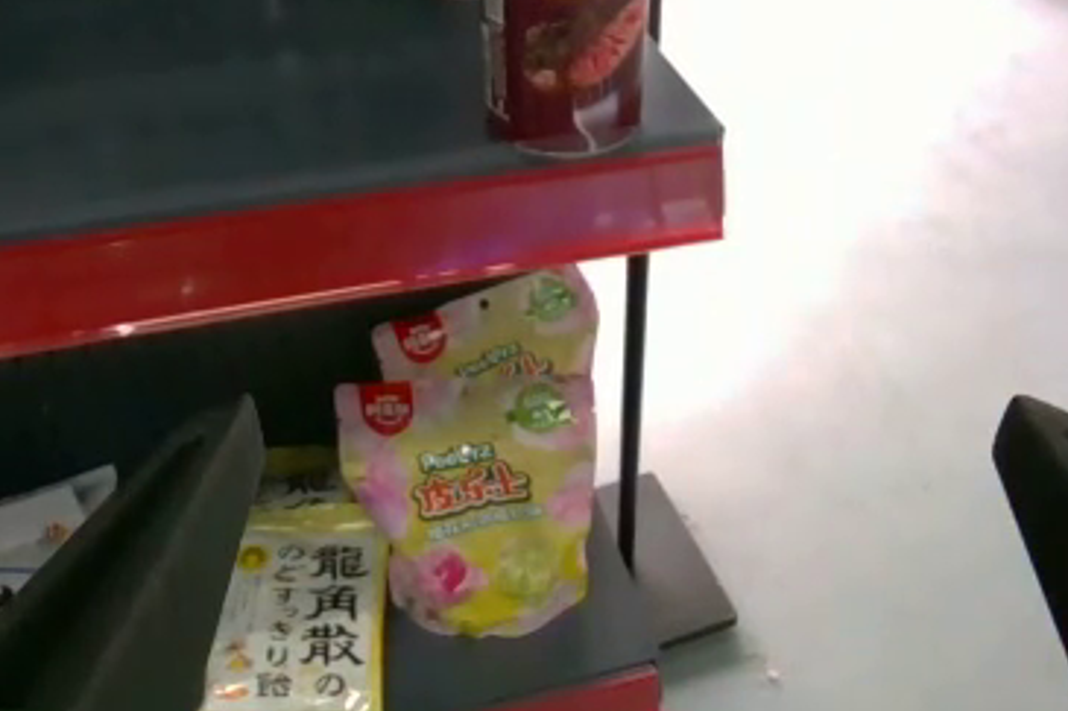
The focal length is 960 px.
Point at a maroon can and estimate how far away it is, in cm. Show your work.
Location: (595, 42)
Edges: (487, 45), (642, 45)
Apparent size = 642 − 487 = 155 px
True size ≈ 5.9 cm
Depth = focal length × true size ÷ apparent size = 960 × 5.9 ÷ 155 = 36.5 cm
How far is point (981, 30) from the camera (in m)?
2.687
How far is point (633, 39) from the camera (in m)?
0.363
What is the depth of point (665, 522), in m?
1.451
